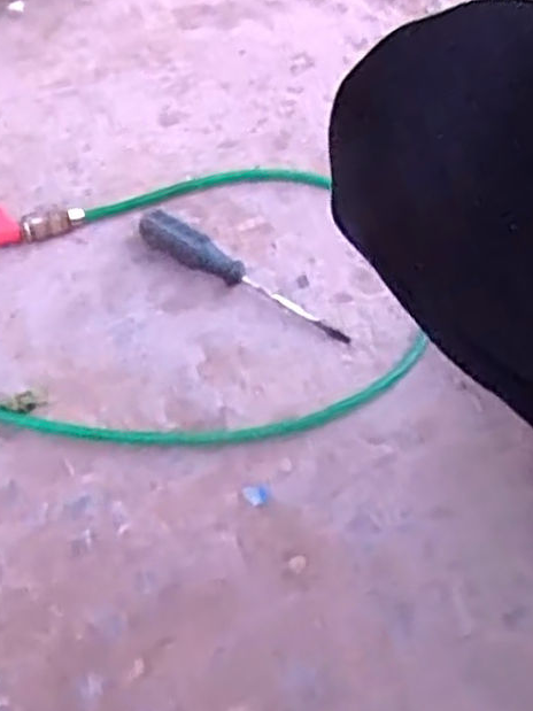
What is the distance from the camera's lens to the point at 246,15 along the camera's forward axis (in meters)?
0.854

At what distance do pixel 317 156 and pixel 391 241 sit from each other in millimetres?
407

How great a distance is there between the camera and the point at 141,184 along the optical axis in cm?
71.9

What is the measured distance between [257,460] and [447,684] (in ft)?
0.599

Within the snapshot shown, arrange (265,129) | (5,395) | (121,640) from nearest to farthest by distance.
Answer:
(121,640)
(5,395)
(265,129)

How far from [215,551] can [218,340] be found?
163 mm

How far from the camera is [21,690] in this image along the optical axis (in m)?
0.535

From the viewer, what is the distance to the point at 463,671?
56.5 cm

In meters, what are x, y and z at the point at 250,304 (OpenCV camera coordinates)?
(-0.013, -0.042, 0.680)

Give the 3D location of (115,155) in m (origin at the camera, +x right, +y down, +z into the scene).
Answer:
(-0.137, -0.181, 0.739)

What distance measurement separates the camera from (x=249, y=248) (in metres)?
0.712

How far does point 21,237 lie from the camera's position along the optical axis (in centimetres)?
68.4

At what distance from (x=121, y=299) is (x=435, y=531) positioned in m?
0.292

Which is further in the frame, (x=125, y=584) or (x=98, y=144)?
(x=98, y=144)

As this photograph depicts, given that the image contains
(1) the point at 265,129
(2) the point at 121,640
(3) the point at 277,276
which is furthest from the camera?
(1) the point at 265,129

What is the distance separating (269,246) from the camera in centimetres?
71.3

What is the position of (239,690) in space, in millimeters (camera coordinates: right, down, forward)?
(-18, 202, 546)

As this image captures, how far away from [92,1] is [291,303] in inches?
16.96

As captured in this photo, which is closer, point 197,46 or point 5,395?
point 5,395

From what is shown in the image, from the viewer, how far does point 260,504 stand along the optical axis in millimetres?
601

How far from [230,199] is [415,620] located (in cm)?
36.4

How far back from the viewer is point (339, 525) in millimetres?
603

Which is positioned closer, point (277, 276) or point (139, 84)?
point (277, 276)
